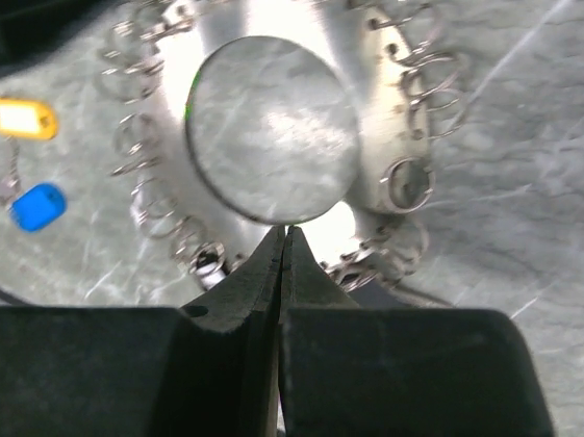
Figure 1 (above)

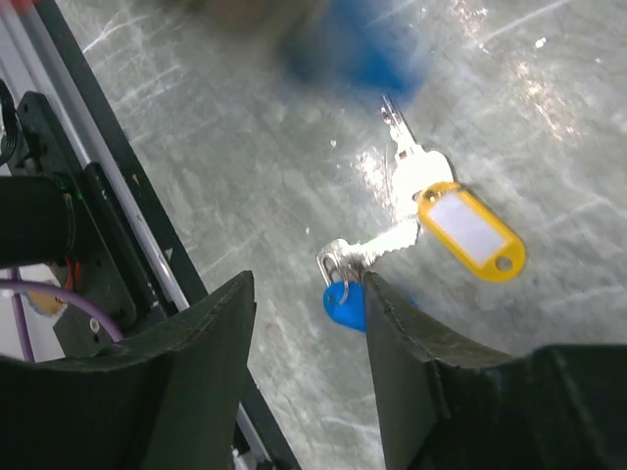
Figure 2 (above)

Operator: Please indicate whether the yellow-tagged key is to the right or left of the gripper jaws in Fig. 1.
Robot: Left
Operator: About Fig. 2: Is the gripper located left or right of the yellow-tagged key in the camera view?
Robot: Left
